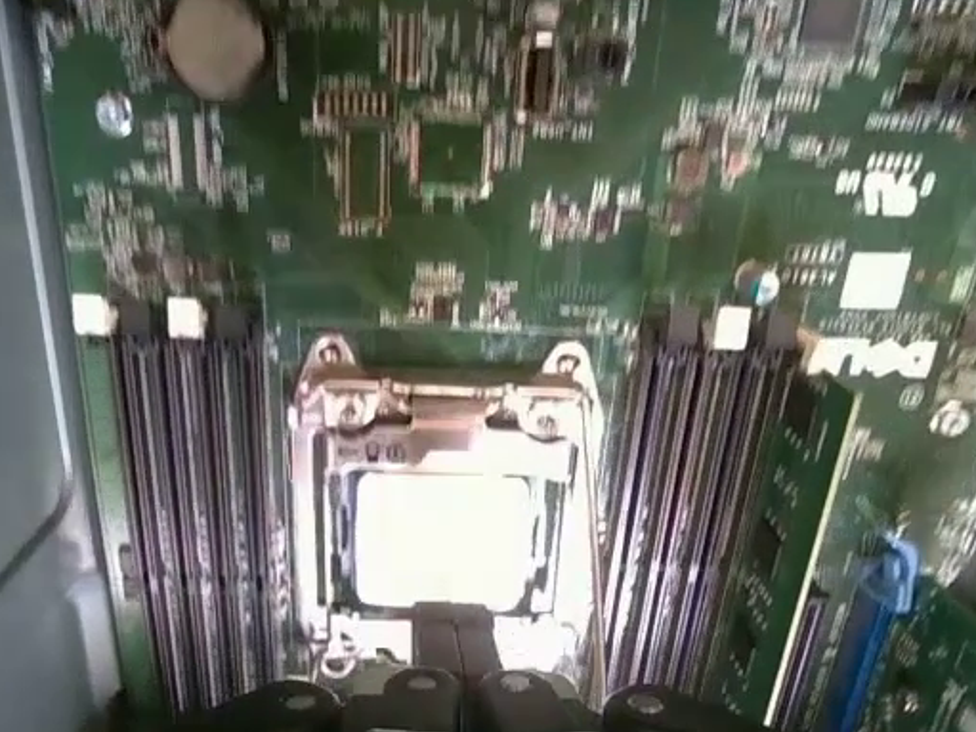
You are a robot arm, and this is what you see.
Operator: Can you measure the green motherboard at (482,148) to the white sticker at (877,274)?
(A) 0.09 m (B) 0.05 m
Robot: A
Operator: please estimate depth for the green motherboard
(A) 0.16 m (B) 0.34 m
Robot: A
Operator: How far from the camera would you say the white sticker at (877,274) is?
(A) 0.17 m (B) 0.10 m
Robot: A
